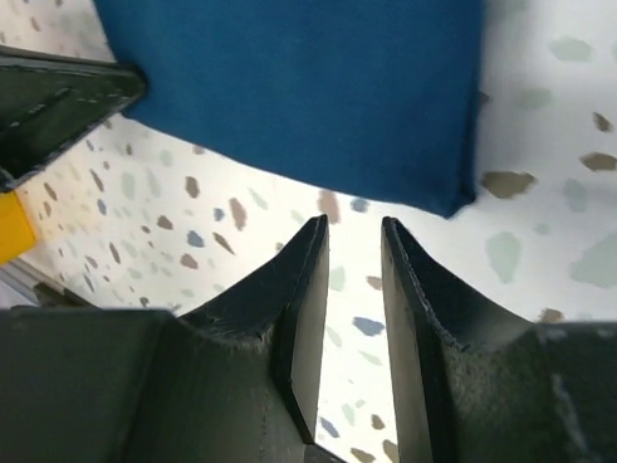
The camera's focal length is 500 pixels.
the navy cloth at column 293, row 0 horizontal side vs hand ... left
TCP approach offset of the navy cloth ... 76 mm
